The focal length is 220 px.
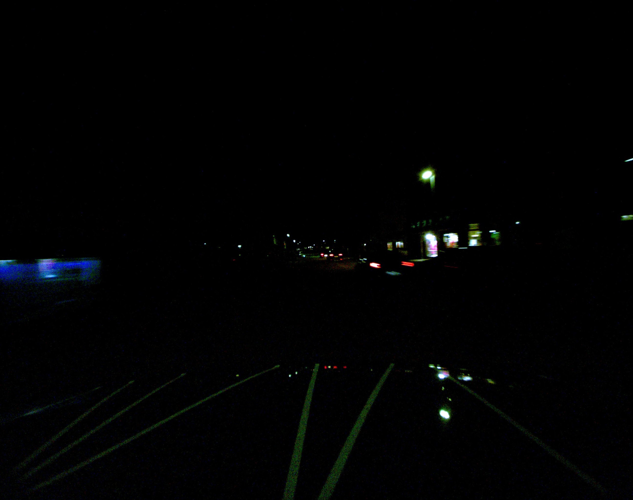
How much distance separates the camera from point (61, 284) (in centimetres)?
572

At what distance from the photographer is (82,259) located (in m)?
5.69

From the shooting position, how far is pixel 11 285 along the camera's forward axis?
474 cm

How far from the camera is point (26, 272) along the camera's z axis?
5.02 m

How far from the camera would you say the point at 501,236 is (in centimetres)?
1592

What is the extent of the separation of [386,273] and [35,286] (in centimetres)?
938

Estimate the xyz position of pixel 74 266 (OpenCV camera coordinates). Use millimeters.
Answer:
(-6187, 351, 5658)

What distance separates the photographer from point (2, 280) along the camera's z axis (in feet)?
15.2

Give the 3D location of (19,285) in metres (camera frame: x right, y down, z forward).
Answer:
(-6.56, 0.71, 4.89)

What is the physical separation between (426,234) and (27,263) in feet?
84.0

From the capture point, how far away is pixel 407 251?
31886mm

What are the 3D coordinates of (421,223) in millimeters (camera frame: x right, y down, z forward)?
(11286, -3159, 24128)

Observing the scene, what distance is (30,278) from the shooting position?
5026mm

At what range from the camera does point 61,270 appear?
568cm
